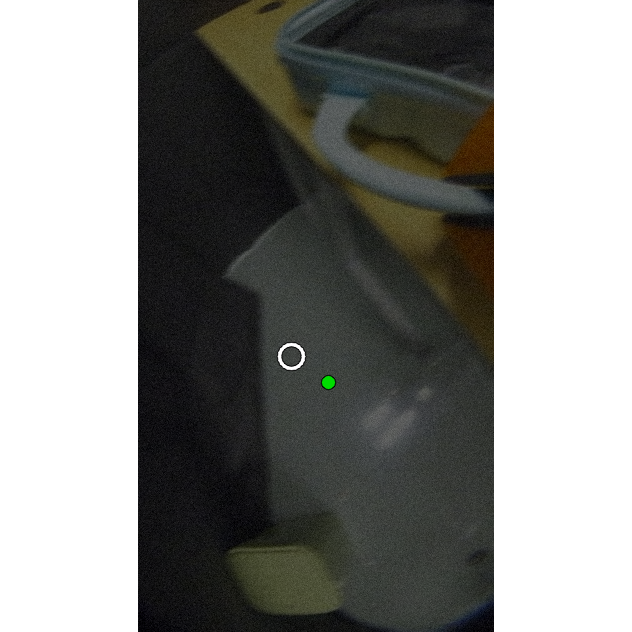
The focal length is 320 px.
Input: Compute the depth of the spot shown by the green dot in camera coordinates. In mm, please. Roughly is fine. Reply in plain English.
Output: The camera is separated from the spot shown by the green dot by 775 millimeters.
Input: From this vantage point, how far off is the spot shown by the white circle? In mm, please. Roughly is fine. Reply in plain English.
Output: The camera sees the spot shown by the white circle at a depth of 818 millimeters.
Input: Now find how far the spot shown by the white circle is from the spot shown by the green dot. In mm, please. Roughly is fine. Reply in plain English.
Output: The distance of the spot shown by the green dot from the spot shown by the white circle is about 127 millimeters.
